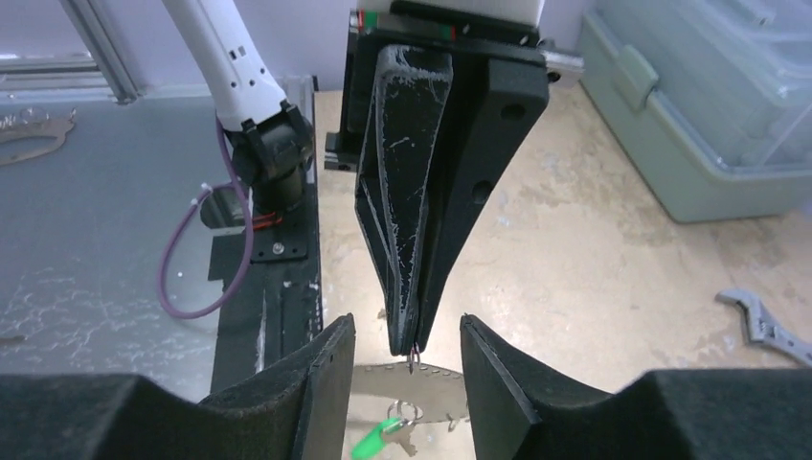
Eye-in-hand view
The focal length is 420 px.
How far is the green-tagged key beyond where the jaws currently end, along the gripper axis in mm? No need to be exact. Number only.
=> 53
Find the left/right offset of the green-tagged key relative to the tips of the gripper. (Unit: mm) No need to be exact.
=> left: 18
